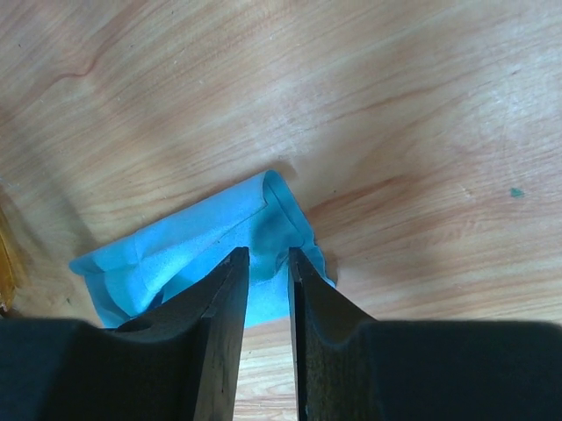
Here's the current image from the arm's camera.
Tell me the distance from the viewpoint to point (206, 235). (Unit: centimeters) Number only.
15.6
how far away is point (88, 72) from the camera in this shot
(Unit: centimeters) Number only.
14.5
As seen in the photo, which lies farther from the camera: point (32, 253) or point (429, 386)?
point (32, 253)
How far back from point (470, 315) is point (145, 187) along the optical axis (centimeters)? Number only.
2.5
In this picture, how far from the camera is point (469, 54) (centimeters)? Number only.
10.1
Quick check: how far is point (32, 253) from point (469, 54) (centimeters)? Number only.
23.4
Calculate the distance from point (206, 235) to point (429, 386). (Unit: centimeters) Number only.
13.3
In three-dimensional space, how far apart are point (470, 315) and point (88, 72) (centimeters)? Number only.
17.1
